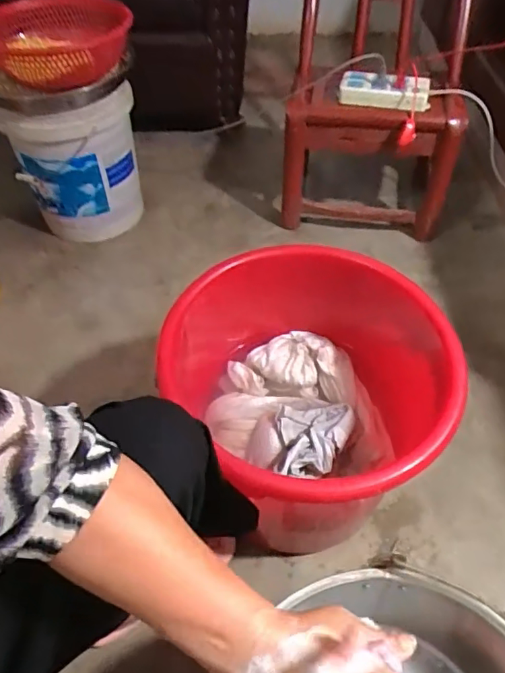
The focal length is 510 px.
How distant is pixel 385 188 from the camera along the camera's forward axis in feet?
4.654

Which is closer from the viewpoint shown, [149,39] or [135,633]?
[135,633]

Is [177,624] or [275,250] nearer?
[177,624]

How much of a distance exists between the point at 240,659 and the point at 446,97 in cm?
113.5

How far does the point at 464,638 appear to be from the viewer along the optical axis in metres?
0.519

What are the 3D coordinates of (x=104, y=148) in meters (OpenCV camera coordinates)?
(-0.305, -0.389, 1.049)

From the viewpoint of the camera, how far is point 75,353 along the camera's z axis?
105.8cm

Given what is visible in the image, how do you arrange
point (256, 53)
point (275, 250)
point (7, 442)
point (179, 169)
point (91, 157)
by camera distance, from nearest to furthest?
point (7, 442) < point (275, 250) < point (91, 157) < point (179, 169) < point (256, 53)

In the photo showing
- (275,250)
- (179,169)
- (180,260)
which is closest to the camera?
(275,250)

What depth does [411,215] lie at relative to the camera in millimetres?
1202

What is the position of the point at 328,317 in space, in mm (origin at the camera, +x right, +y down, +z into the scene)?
(121, -29, 799)

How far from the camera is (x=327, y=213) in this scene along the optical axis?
4.132 feet

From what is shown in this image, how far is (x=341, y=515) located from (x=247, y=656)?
310 millimetres

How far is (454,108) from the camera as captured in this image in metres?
1.123

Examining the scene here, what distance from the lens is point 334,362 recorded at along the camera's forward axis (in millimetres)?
773

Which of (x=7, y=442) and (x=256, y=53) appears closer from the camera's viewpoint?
(x=7, y=442)

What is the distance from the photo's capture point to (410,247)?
1267 mm

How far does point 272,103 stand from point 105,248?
707 mm

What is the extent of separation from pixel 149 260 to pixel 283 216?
17.22 inches

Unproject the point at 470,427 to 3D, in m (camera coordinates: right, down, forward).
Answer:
(0.391, 0.163, 0.905)

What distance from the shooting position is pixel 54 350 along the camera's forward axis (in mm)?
1072

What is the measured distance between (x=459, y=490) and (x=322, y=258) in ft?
1.528

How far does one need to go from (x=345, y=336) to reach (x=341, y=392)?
0.100 metres
